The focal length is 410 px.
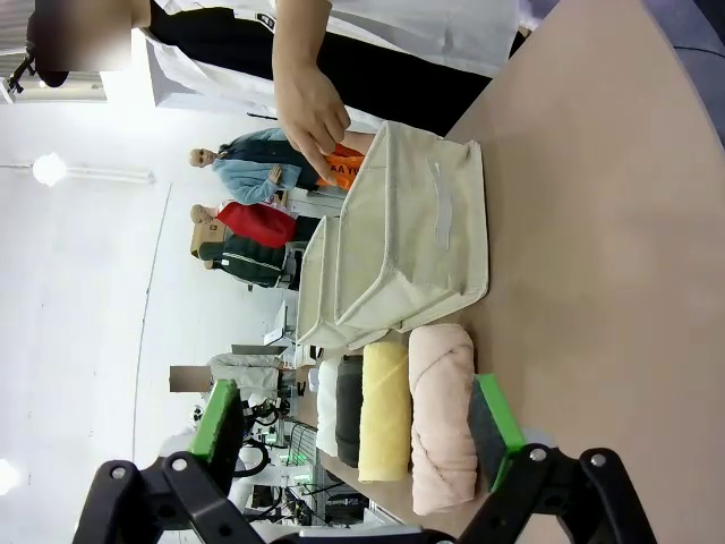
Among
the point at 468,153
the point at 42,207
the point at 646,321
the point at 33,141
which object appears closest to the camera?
the point at 646,321

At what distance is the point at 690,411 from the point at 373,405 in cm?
45.6

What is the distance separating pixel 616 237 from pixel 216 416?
315mm

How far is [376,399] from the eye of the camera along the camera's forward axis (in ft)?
1.95

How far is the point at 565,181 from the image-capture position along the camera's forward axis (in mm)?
355

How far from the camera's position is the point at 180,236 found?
4.65 metres

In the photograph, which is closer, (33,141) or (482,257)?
(482,257)

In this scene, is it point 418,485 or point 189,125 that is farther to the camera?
point 189,125

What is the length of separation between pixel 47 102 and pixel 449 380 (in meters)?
4.79

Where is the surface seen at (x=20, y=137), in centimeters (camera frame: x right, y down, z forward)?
(-404.2, -168.0, 340.9)

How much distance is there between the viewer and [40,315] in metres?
3.63

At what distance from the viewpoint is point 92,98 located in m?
3.24

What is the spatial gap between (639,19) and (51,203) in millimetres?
5557

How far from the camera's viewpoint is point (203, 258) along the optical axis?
451.5cm

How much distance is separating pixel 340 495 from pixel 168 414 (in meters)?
2.86

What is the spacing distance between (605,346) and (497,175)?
0.853ft

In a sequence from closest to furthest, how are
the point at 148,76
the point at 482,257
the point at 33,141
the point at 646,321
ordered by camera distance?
the point at 646,321 → the point at 482,257 → the point at 148,76 → the point at 33,141

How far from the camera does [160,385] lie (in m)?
4.09

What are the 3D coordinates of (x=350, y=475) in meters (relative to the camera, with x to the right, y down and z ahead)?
(-0.030, 0.448, 0.874)

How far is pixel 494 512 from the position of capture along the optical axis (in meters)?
0.08

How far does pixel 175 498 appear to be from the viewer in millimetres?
91

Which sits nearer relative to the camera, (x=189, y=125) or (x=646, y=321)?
(x=646, y=321)

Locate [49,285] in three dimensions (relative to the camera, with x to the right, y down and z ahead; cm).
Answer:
(-361.6, 5.6, 375.6)
